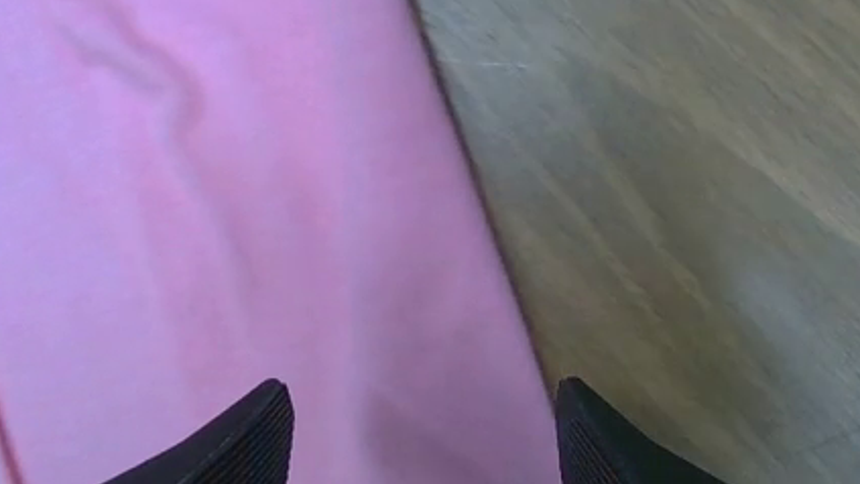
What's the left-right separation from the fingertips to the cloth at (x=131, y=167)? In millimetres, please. left: 74 millimeters
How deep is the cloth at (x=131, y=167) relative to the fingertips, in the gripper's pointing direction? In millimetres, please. 73 millimeters
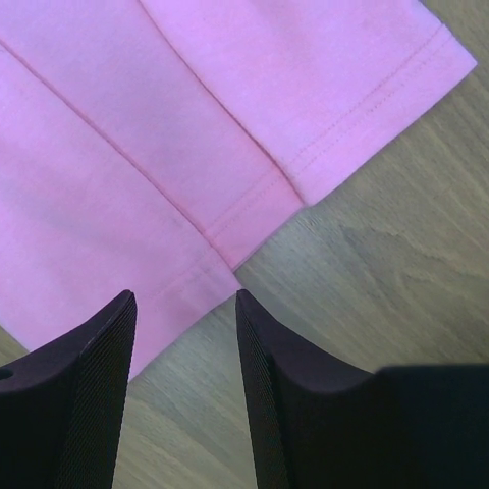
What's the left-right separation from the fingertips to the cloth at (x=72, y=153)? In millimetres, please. left: 53 millimeters
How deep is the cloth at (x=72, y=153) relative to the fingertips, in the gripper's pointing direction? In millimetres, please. 74 millimeters
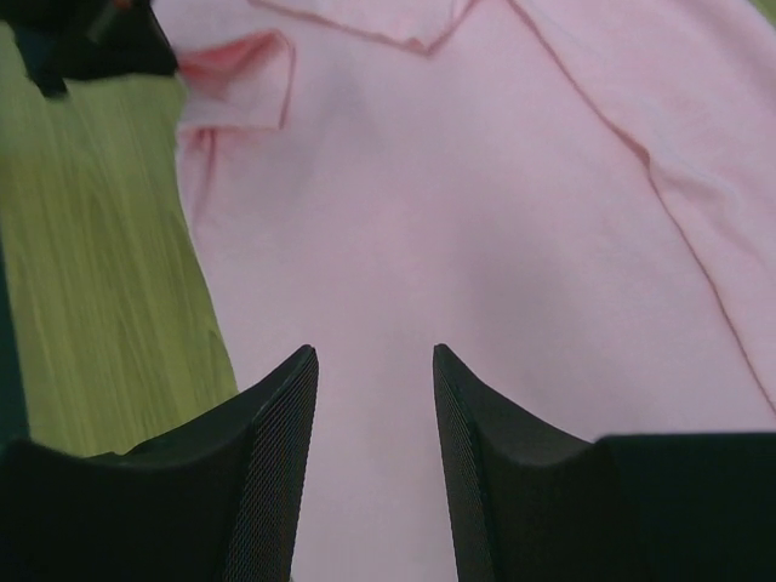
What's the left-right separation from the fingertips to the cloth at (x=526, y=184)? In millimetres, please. right: 83 millimeters
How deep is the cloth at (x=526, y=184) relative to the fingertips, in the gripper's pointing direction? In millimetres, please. 139 millimeters
